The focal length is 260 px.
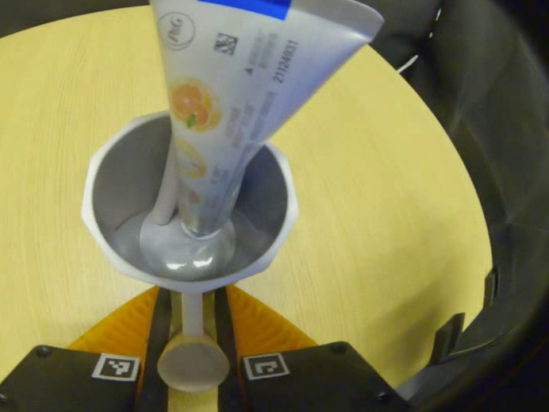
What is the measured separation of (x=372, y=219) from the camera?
0.269 m

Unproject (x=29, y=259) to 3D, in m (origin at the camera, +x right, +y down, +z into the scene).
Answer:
(-0.200, 0.061, 0.137)

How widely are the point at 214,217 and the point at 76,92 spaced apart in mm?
260

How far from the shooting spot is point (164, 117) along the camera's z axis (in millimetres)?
96

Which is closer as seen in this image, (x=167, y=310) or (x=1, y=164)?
(x=167, y=310)

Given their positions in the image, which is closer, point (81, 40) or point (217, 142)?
point (217, 142)

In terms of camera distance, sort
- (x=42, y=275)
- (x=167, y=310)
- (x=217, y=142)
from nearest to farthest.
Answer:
(x=217, y=142) < (x=167, y=310) < (x=42, y=275)

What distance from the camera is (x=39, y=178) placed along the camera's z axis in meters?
0.160

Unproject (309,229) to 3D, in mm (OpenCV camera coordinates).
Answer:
(34, 25, 237)

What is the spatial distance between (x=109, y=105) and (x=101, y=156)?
0.192m

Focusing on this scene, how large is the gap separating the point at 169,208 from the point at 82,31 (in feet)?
1.392

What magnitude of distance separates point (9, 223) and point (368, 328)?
0.375 meters

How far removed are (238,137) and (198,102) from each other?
0.016m

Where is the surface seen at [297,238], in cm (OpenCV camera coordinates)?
(2.2, 3.3, 23.1)

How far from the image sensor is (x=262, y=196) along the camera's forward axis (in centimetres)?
12.5

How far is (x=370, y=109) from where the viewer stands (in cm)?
34.5

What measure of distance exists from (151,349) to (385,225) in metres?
0.264

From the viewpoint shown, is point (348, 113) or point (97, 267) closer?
point (97, 267)

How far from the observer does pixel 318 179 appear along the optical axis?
0.261 m

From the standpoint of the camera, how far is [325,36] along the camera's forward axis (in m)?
0.044

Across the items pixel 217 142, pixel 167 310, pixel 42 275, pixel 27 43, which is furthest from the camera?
pixel 27 43

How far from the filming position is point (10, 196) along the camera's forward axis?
141mm

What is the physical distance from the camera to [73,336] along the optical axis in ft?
0.436
